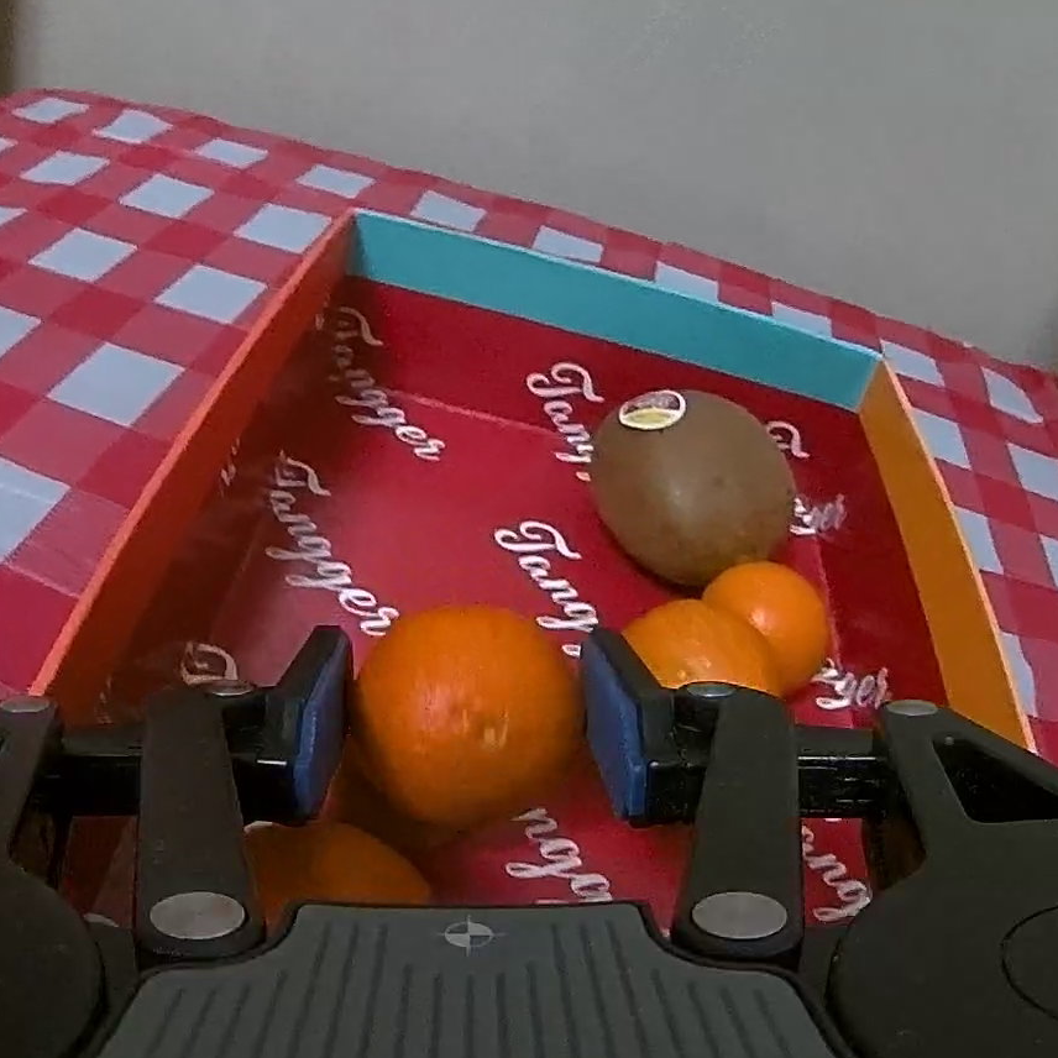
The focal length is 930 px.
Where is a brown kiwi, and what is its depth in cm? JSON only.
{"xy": [692, 490], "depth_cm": 21.5}
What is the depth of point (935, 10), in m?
0.37
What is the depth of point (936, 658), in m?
0.18
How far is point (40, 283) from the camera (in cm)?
29.1
